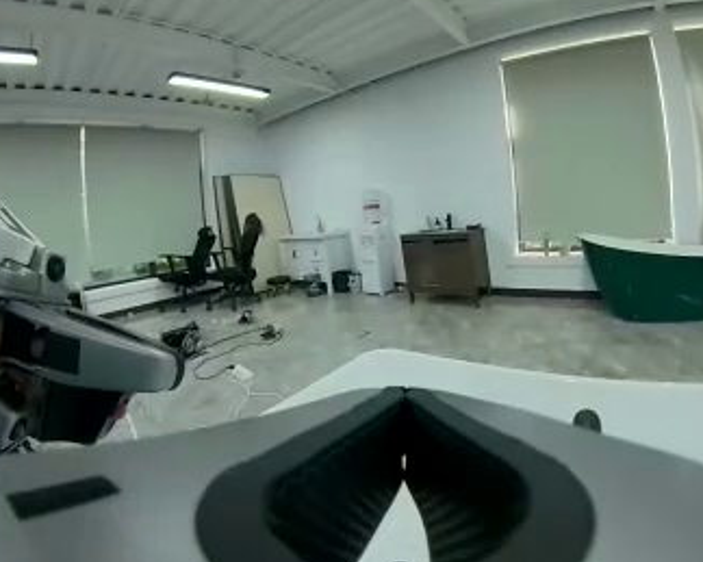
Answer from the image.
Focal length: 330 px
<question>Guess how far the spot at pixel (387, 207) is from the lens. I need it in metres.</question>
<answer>about 4.04 meters</answer>
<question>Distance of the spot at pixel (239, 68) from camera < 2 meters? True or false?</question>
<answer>false</answer>
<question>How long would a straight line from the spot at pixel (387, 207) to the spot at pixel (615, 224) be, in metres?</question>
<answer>about 2.63 meters</answer>
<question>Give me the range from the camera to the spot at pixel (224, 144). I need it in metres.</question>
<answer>about 4.86 meters</answer>
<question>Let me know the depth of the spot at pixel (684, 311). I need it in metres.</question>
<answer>about 1.77 meters</answer>
